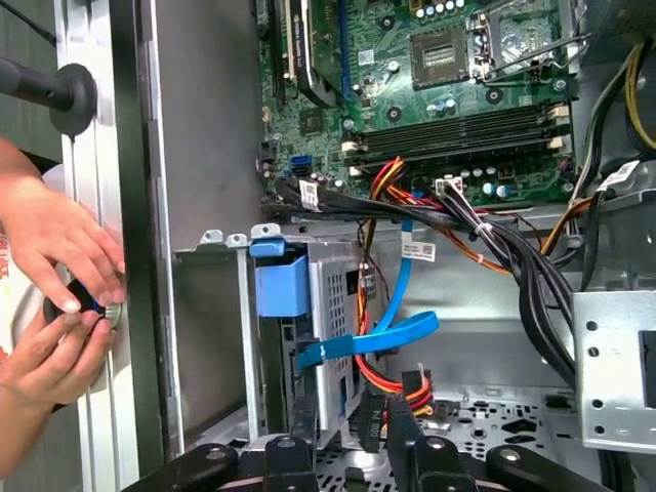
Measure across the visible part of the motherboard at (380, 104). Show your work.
Real size ~ 24.4 cm
Endpoints: (262, 104), (569, 104)
Apparent size = 569 - 262 = 307 px
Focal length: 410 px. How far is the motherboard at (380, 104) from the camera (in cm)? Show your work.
Distance = focal length * real size / apparent size = 410 * 24.4 / 307 = 32.6 cm
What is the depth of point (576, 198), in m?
0.266
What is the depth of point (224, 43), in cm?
32.2
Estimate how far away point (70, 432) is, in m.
1.700
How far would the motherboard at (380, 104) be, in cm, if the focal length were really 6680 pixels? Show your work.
Distance = focal length * real size / apparent size = 6680 * 24.4 / 307 = 530.9 cm
